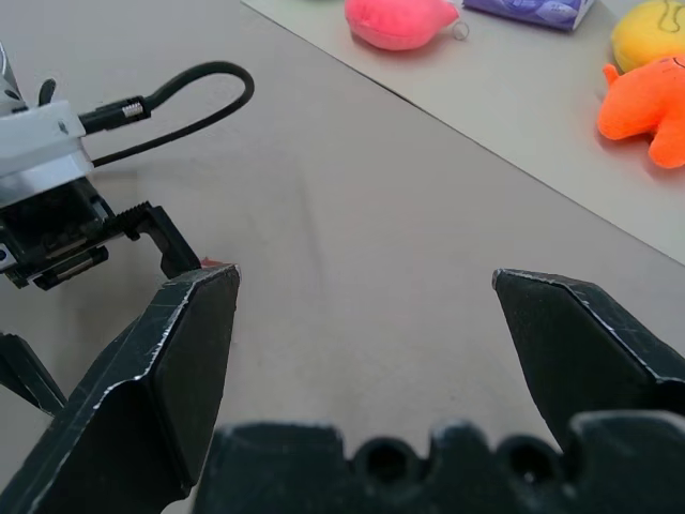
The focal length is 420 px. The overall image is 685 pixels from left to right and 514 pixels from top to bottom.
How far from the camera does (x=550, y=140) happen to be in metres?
0.345

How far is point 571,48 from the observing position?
435 mm

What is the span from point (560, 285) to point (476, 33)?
462 mm

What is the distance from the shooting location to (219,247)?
27.0cm

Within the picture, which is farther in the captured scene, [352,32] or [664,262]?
[352,32]

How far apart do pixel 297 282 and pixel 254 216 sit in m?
0.061

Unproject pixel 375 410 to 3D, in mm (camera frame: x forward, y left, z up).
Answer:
(211, -19, -77)

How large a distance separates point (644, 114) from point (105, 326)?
402 millimetres

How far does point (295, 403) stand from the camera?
21.3 centimetres

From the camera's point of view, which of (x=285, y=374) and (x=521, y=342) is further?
(x=285, y=374)

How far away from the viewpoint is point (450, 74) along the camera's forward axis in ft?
1.324

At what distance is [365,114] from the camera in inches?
14.28

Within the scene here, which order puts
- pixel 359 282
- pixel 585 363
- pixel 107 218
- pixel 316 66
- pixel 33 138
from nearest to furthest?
pixel 585 363 → pixel 33 138 → pixel 107 218 → pixel 359 282 → pixel 316 66

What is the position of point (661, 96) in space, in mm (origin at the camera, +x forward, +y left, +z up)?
(316, -244, 120)

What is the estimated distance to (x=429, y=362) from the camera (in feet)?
0.744

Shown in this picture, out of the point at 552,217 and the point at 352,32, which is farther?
the point at 352,32

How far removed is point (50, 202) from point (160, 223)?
47mm

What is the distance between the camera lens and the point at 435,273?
0.262 metres

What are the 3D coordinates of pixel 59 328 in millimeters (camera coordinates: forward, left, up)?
(233, 154, -40)

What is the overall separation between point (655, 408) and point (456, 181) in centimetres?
27.0

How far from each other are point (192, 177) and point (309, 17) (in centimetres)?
27.6

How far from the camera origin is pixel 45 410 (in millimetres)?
174

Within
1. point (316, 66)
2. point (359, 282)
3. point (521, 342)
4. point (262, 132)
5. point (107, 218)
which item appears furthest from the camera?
point (316, 66)
